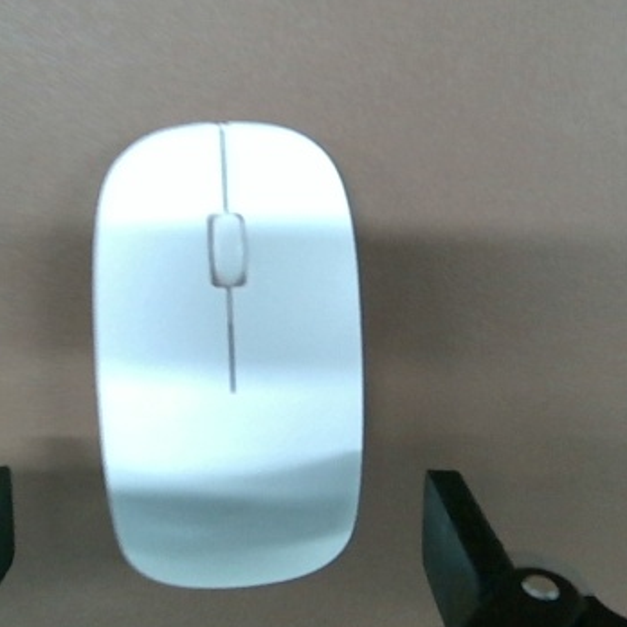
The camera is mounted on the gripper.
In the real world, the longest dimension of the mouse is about 104mm.
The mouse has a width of 57mm.
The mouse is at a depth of 148mm.
